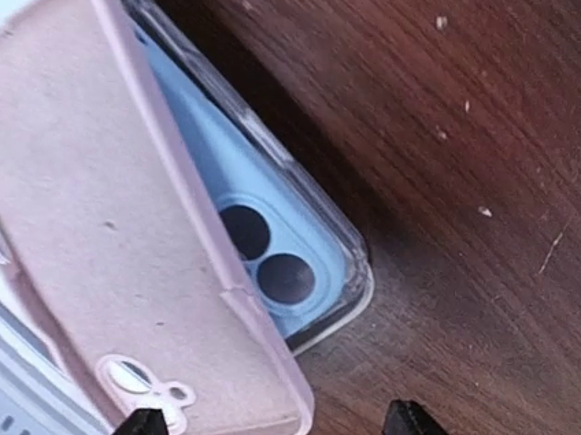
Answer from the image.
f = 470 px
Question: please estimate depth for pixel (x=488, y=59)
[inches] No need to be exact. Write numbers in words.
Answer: Five inches

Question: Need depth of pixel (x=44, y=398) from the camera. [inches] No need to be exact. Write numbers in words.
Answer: Seven inches

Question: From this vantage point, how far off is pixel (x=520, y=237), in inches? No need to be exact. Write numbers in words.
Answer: Six inches

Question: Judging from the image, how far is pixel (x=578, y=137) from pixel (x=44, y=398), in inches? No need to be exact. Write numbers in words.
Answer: Ten inches

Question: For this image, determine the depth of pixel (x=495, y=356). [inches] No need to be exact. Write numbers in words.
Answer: Six inches

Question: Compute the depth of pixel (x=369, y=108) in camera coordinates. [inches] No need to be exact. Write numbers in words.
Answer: Six inches

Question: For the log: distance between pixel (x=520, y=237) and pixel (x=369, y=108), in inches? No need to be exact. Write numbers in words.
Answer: Three inches

